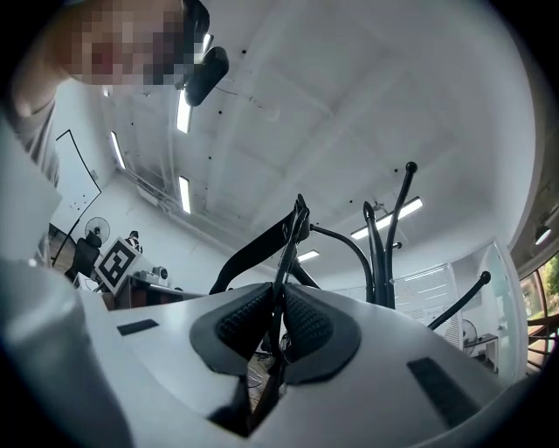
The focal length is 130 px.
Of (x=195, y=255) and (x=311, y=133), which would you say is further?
(x=195, y=255)

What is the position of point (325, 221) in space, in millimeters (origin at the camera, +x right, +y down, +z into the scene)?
(1190, 19, 3349)

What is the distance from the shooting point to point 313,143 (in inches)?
80.67

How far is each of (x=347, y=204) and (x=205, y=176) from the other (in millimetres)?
3562

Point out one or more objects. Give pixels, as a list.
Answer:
- rack (384, 255)
- strap (288, 249)

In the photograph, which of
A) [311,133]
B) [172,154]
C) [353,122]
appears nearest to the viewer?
[353,122]

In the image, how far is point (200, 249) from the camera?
378.9 cm

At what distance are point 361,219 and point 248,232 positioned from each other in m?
3.534

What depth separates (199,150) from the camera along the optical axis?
8.215ft

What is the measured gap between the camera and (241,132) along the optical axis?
2.131 metres

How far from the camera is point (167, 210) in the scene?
11.177 feet

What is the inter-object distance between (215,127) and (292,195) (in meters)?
2.165

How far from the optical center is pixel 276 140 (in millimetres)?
2164

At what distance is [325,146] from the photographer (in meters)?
2.029

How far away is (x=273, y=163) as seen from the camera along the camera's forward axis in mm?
2528

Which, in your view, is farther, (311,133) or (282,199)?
(282,199)

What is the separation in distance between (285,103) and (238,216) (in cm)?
332.1

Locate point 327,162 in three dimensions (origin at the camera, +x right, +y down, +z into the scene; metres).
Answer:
(0.883, -1.081, 2.231)
